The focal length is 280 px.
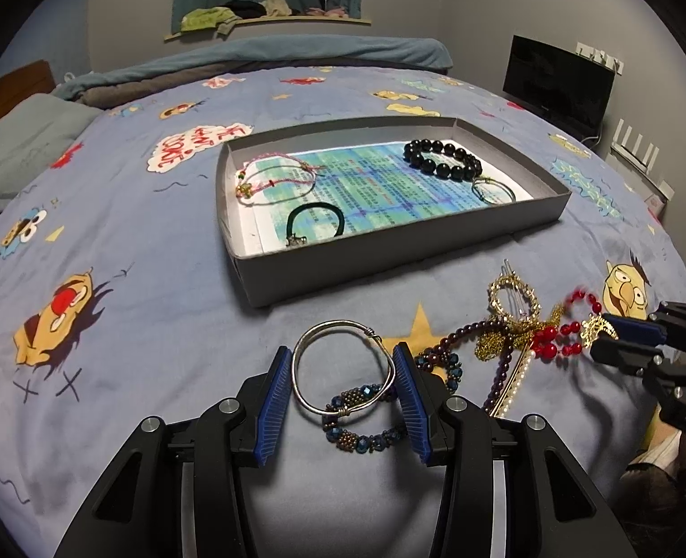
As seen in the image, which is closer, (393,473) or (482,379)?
(393,473)

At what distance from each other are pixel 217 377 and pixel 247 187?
166mm

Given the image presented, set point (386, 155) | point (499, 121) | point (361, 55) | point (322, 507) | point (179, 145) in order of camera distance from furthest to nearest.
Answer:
point (361, 55), point (499, 121), point (179, 145), point (386, 155), point (322, 507)

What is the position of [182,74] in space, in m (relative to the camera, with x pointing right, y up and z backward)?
(-0.601, 0.768, -0.691)

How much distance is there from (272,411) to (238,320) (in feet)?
0.222

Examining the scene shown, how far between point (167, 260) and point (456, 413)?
190 millimetres

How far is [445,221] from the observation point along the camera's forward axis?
146 mm

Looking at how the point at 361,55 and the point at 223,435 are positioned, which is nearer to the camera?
the point at 223,435

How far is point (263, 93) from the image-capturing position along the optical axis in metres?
0.507

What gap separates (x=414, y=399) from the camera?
8.2cm

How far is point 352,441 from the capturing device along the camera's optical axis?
103mm

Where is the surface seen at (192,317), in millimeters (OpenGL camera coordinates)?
(-82, -21, -135)

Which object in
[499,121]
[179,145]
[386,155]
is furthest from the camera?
[499,121]

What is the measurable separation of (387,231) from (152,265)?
15.8 centimetres

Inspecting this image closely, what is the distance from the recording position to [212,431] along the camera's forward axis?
6.3 centimetres

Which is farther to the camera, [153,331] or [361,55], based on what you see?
[361,55]

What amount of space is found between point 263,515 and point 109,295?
16.2 cm

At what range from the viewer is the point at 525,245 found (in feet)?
0.602

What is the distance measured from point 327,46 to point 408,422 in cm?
126.8

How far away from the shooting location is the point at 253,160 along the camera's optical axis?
25.6 cm

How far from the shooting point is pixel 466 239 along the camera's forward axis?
0.169m

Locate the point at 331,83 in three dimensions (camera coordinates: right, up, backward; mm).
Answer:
(-31, 506, -586)

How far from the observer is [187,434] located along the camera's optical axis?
2.56 inches
